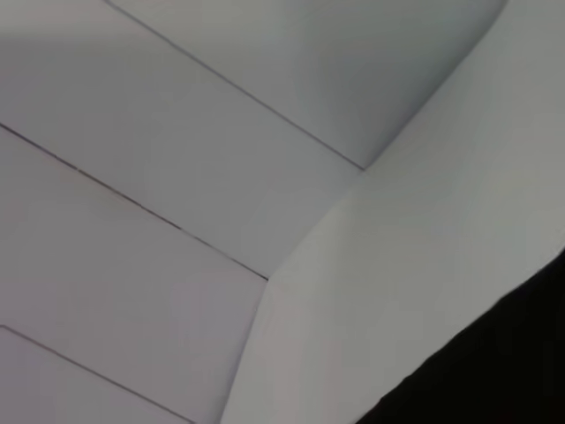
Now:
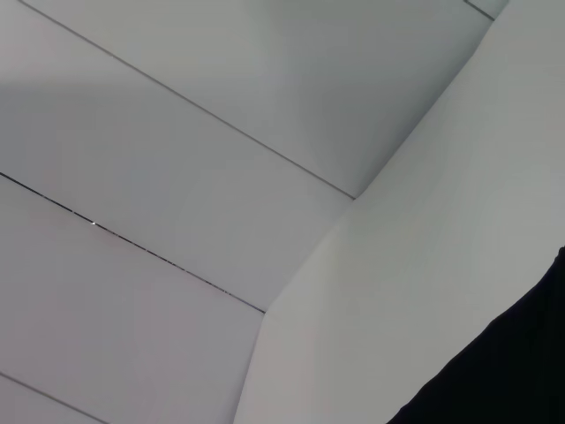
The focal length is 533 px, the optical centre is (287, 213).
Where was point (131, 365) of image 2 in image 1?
[133, 325]
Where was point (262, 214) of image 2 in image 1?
[269, 181]
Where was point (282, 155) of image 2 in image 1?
[293, 122]
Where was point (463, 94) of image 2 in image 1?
[482, 67]
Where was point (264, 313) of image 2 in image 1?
[267, 280]
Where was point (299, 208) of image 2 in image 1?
[307, 177]
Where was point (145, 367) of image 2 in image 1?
[147, 327]
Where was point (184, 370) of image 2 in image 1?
[186, 333]
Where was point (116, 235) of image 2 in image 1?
[122, 196]
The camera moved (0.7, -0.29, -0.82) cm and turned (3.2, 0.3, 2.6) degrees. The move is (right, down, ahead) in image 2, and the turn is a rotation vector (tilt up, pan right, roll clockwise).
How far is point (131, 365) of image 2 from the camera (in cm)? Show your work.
Same point in image 1: (133, 325)
Lens distortion: small
With the camera's turn undone = (133, 325) rotated by (-3.2, -0.3, -2.6) degrees = (134, 364)
Disparity in x = 134 − 131 = 3 px, too small to triangulate
Estimated depth ≈ 105.0 cm
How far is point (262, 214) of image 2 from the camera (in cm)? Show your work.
Same point in image 1: (269, 181)
Lens distortion: small
With the camera's turn undone = (269, 181) rotated by (-3.2, -0.3, -2.6) degrees = (265, 212)
Disparity in x = 265 − 262 = 3 px, too small to triangulate
Estimated depth ≈ 112.1 cm
